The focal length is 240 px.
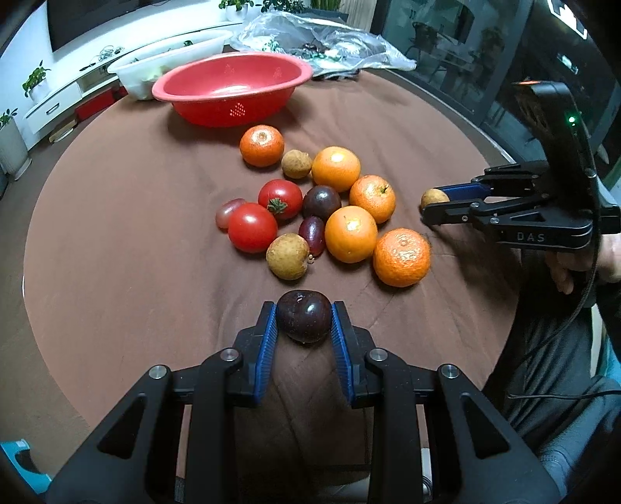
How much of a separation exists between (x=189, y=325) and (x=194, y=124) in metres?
0.261

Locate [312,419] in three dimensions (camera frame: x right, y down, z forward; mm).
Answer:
(6, 107, 123)

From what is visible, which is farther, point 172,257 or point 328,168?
point 328,168

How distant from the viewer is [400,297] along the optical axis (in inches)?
6.78

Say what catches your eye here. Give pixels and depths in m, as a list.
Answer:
- brown worktop (117, 233): 0.175 m
- dark plum (304, 316): 0.120 m

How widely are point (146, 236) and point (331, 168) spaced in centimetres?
17.2

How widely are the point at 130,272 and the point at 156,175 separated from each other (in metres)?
0.114

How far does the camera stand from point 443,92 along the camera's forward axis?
1834mm

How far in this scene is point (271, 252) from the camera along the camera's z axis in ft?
0.520

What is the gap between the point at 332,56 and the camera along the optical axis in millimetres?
325

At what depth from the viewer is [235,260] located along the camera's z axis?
17.4 cm

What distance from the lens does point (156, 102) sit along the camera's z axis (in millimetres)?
310

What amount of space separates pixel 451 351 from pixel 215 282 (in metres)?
0.190

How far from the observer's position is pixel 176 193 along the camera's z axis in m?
0.203

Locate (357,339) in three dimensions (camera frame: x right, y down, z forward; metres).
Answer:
(0.021, 0.035, 0.088)

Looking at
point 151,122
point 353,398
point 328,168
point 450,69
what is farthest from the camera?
point 450,69

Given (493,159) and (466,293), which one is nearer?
(466,293)

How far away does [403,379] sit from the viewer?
0.062 m
